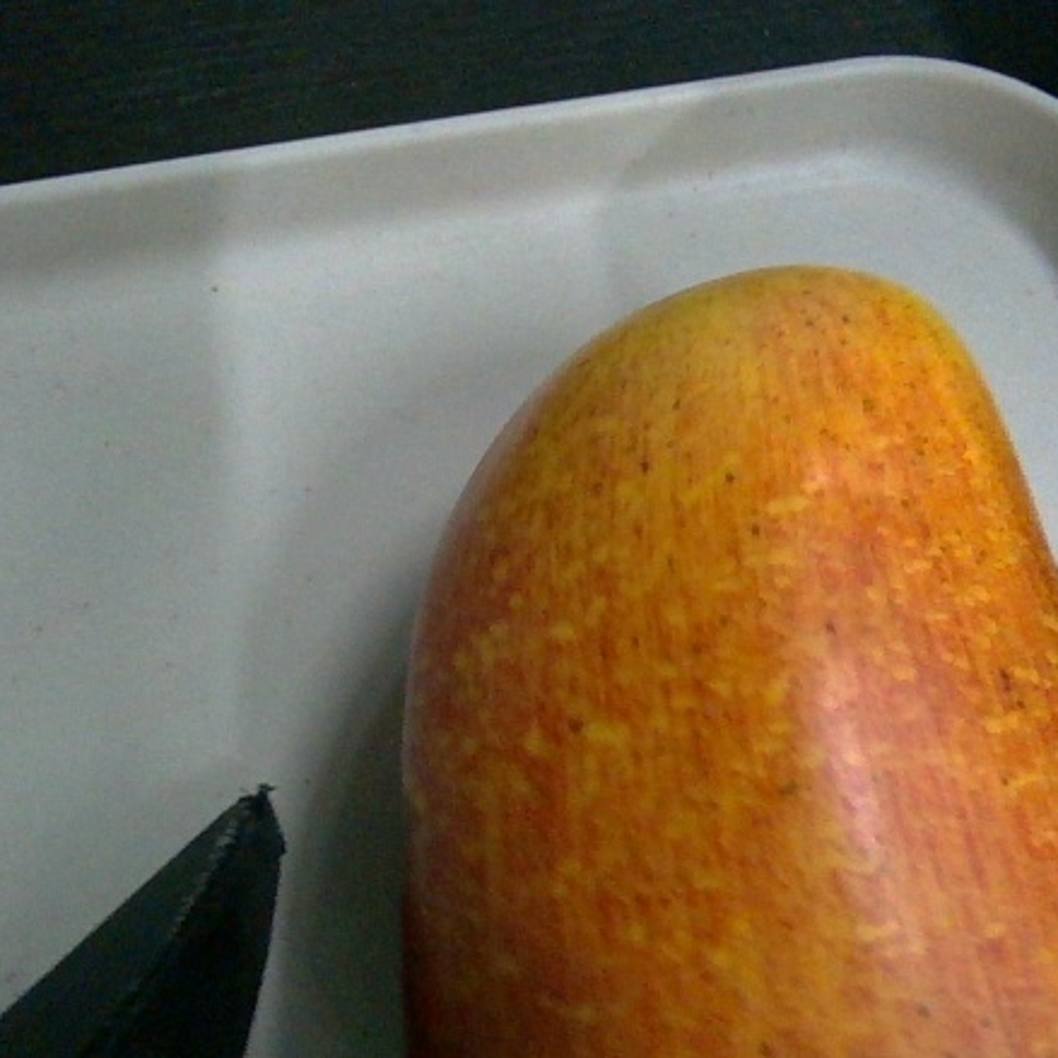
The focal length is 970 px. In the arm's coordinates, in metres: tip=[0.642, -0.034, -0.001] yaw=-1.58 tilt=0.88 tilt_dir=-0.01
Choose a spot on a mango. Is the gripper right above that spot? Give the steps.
Mango: pixel (803, 856)
Going straight down, the gripper lands at: (637, 819)
Offset right in the image ≈ 0.006 m
Offset up in the image ≈ -0.008 m
Image right, in the arm's axes = (cos(yaw), sin(yaw)) = (cos(-1.58), sin(-1.58)) = (-0.009, -1.000)
Image up, in the arm's axes = (-sin(yaw), cos(yaw)) = (1.000, -0.009)
Move = offset right · image right + offset up · image up = 0.006 · (-0.009, -1.000) + (-0.008) · (1.000, -0.009) = (-0.008, -0.006) m
New position = tip + move = (0.642, -0.034) + (-0.008, -0.006) = (0.634, -0.040) m
Distance to move = √((-0.008)² + (-0.006)²) = 0.010 m
Lined up (within 0.02 m)? 0.010 < 0.02, so yes
